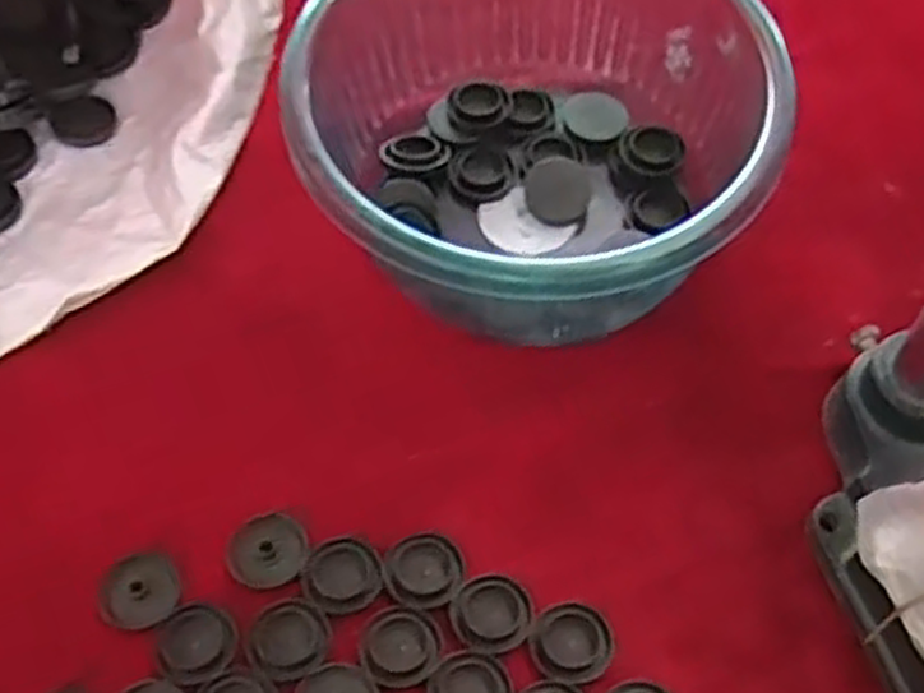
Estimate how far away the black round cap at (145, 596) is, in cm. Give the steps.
Edges: (98, 591), (183, 591)
Actual size ≈ 3.4 cm
Apparent size = 183 - 98 = 85 px
Focal length ≈ 1010 px
Depth = focal length * actual size / apparent size = 1010 * 3.4 / 85 = 40.4 cm
